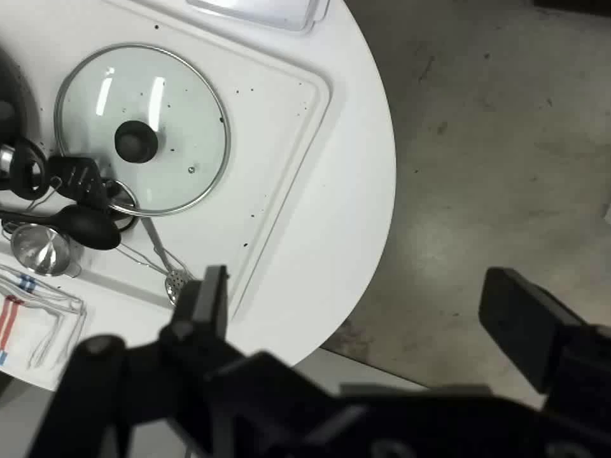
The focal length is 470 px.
Query: Would the black knob seen at (135, 135) have to move rightward in the picture to reach its centre?
Result: yes
Query: Which way should a virtual pan shift the view, right or left, so that the lid seen at (138, 110) drifts toward the centre?
Result: left
Query: Suppose the image is cut in two down the middle and only the right piece is saved. Is the lid seen at (138, 110) in the saved piece?
Result: no
